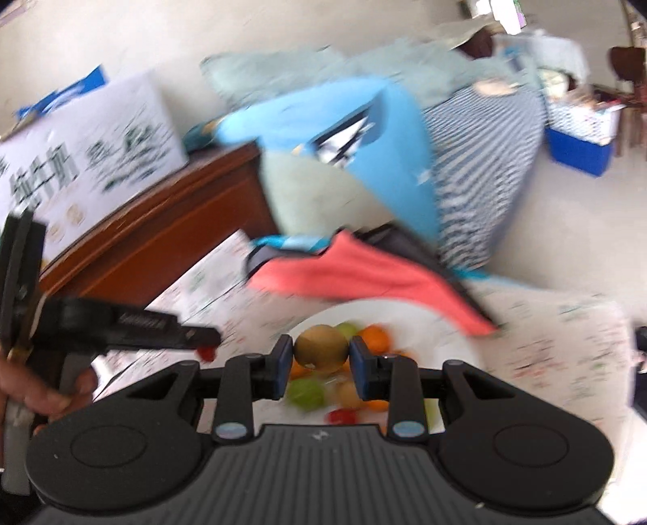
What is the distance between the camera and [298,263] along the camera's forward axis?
0.380 meters

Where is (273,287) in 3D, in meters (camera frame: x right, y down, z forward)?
(-0.062, 0.022, 0.406)

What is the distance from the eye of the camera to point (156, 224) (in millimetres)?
404

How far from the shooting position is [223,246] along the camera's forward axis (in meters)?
0.482

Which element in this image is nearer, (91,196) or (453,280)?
(453,280)

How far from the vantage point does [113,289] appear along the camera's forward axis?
0.372 m

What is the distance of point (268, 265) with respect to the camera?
1.280 ft

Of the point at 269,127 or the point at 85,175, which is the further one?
the point at 269,127

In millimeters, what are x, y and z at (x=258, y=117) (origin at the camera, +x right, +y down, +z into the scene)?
(-99, -256, 446)

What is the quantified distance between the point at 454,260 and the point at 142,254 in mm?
487

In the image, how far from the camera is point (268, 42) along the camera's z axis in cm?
79.3

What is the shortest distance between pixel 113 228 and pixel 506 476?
451 millimetres

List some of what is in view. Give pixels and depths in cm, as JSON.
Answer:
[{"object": "brown kiwi", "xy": [322, 353], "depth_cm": 12.9}]

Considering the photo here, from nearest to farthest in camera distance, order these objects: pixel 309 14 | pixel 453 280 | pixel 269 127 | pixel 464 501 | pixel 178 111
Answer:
pixel 464 501
pixel 453 280
pixel 269 127
pixel 178 111
pixel 309 14

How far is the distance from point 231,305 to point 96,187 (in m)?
0.279

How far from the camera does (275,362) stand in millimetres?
99

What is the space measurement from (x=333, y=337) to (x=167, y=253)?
386 millimetres

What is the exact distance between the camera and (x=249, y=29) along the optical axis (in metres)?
0.733
